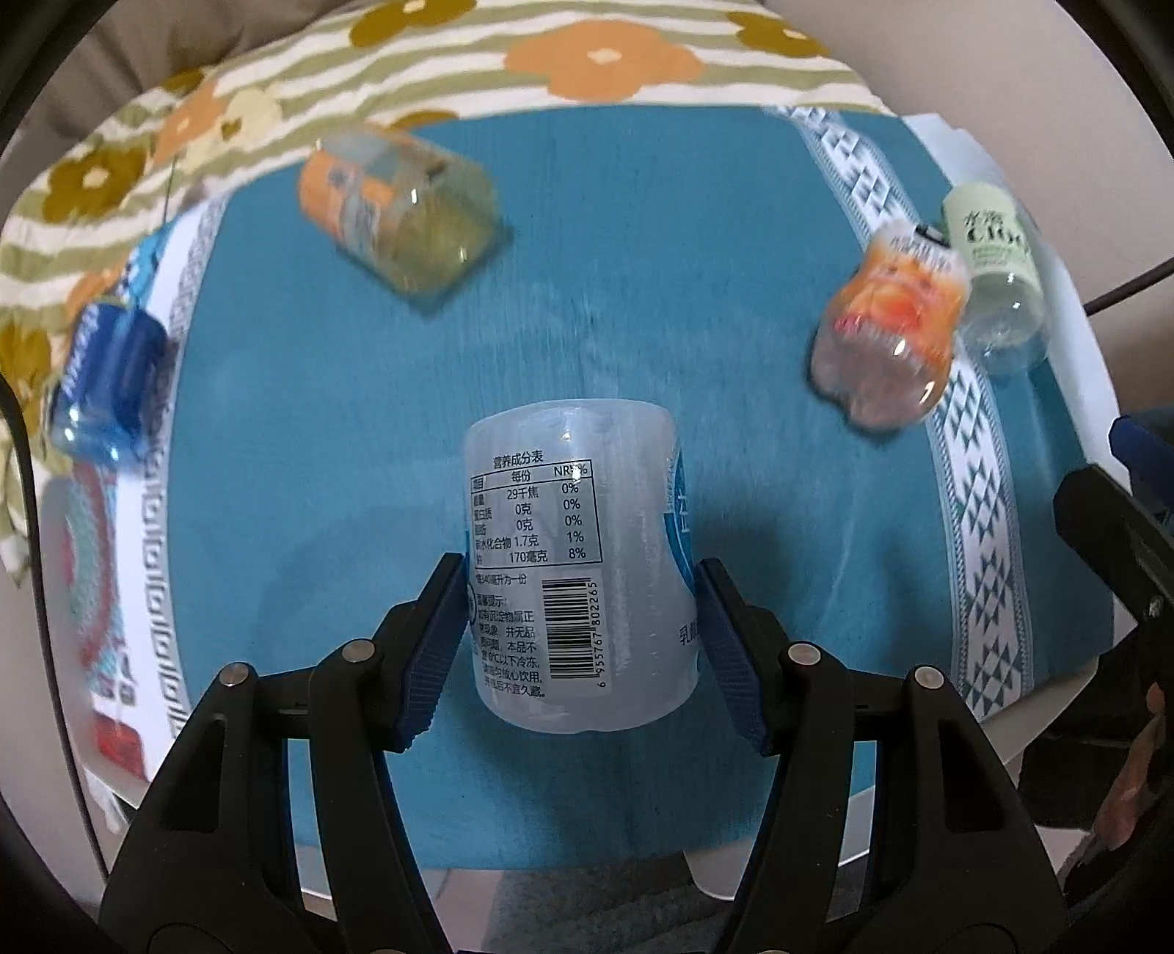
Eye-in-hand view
Question: Can I get the width of the white cup at (577, 566) (millimeters)?
Answer: 48 millimetres

Question: I want to know how far the white cup at (577, 566) is from the camera. Give it in millimeters.
Answer: 83 millimetres

